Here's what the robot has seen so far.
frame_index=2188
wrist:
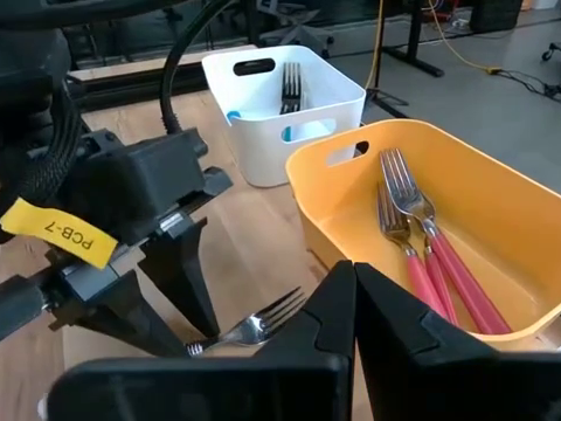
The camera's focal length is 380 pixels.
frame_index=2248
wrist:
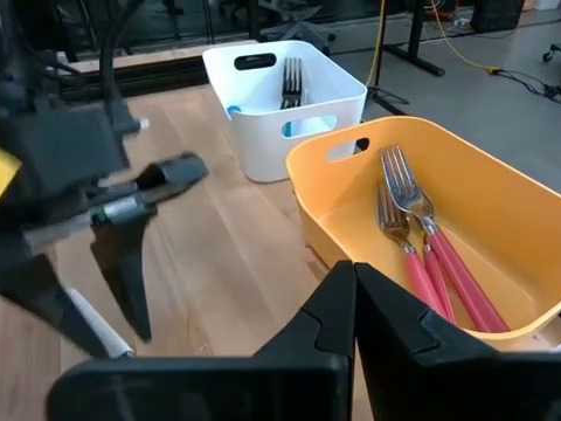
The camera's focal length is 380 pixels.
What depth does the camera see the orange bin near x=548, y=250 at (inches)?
9.8in

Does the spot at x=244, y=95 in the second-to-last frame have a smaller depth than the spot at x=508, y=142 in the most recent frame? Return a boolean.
True

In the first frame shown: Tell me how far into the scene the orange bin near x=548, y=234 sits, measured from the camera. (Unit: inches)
9.7in

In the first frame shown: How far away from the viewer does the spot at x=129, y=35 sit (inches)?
134.9in

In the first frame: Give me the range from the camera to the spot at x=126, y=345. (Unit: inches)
10.6in

